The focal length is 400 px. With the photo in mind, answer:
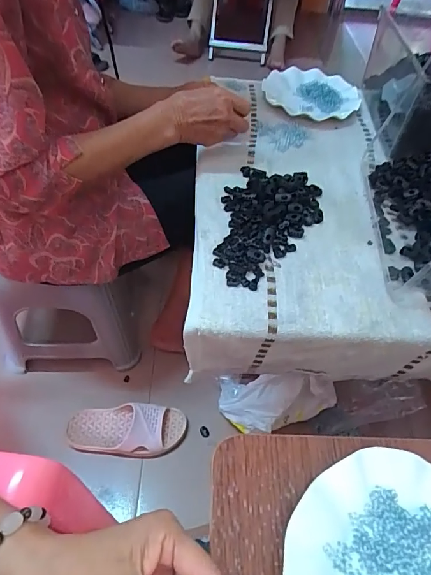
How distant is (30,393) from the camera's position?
87.1 centimetres

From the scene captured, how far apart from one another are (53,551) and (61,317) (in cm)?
76.2

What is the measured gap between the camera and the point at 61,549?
241 millimetres

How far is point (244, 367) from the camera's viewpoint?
1.747ft

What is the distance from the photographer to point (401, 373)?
1.759 ft

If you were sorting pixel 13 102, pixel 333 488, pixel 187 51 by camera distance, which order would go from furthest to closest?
pixel 187 51
pixel 13 102
pixel 333 488

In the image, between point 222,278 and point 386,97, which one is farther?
point 386,97

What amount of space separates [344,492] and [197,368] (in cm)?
24.4

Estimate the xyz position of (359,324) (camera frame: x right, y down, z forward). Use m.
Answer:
(0.166, 0.042, 0.458)

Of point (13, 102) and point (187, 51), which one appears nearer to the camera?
point (13, 102)

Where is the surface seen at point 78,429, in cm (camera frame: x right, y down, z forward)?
(-27.5, 28.6, 80.0)

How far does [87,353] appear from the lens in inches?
33.31

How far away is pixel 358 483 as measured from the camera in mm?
314

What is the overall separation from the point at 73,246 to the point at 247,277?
28.7 centimetres

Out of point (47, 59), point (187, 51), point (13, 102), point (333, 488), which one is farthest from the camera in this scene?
point (187, 51)

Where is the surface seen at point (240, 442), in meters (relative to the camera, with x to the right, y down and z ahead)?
(0.022, 0.135, 0.345)

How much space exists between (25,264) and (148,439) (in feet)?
1.34

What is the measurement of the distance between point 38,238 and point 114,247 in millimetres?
108

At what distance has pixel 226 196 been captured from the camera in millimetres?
563

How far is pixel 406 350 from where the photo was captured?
0.48m

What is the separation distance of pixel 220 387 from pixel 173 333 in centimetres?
16.1

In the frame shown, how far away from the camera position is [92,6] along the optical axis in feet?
5.22

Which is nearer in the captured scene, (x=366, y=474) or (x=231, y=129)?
(x=366, y=474)
